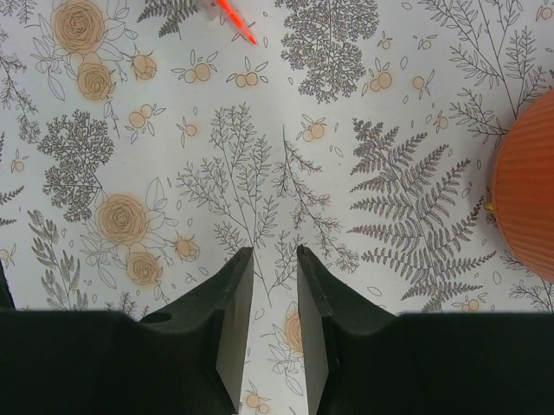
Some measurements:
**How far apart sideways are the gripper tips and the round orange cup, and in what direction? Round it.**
0.14 metres right

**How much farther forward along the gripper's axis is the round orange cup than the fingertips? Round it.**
0.06 metres

